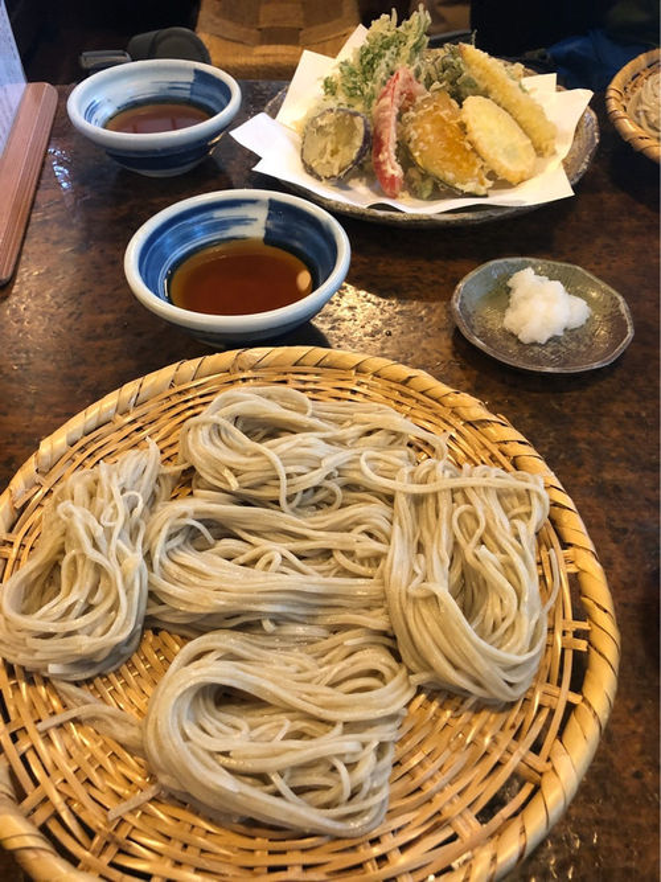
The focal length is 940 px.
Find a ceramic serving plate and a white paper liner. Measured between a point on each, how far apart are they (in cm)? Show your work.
Ceramic serving plate: at (458, 216), depth ≈ 55.3 cm
White paper liner: at (368, 188), depth ≈ 59.4 cm
Gap across the image ≈ 5.8 cm
Depth gap = 59.4 - 55.3 = 4.1 cm
Distance = √(gap across the image² + depth gap²) = √(5.8² + 4.1²) = 7.1 cm
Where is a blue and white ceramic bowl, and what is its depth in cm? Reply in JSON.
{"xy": [228, 226], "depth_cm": 52.8}
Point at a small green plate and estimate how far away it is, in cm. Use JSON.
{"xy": [557, 351], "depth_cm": 50.9}
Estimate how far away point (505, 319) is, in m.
0.519
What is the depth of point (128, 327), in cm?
53.0
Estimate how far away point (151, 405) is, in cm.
45.7
